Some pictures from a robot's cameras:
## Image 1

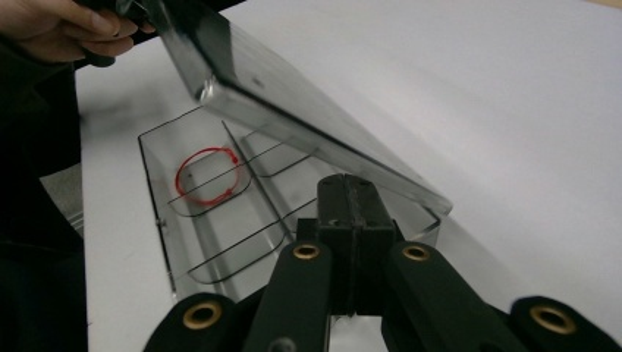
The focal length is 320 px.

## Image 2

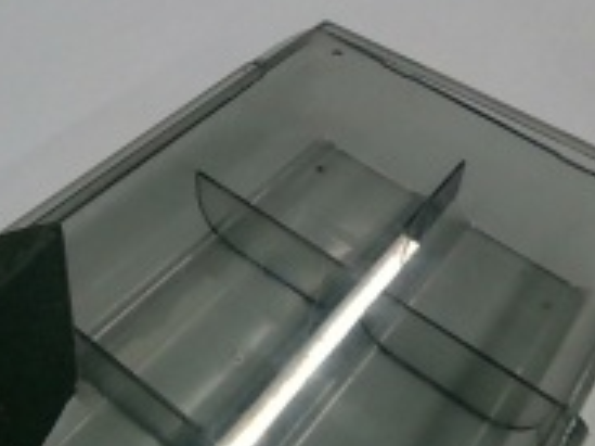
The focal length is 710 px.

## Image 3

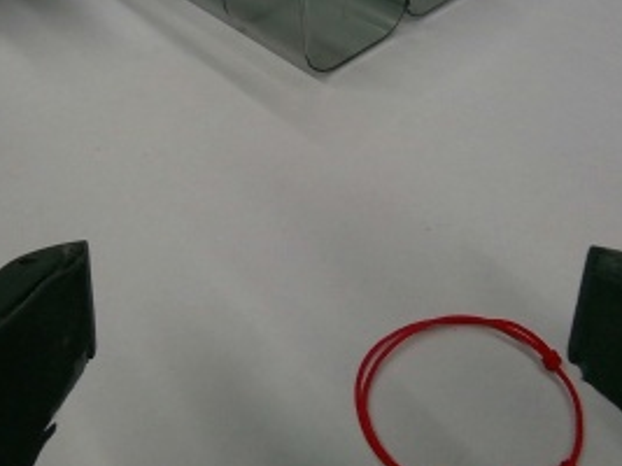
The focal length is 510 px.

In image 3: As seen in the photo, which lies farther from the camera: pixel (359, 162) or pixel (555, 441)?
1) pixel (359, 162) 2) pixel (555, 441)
1
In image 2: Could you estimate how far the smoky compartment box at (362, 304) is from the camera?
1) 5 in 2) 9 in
2
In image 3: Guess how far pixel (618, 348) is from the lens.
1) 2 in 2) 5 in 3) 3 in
3
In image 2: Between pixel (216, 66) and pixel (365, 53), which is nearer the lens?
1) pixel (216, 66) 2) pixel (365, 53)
2
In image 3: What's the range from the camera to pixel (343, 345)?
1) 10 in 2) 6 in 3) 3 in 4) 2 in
2
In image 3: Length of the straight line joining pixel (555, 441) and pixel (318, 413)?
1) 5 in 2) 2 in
2
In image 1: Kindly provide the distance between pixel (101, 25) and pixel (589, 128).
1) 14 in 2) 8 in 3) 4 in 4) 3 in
1
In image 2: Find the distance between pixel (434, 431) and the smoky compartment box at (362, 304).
2 in
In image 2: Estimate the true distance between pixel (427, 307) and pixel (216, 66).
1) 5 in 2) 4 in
1
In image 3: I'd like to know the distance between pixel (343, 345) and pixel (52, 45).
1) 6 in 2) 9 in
2
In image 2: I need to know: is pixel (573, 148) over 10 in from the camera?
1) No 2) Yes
1
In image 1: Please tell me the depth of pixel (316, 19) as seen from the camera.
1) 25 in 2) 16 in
2
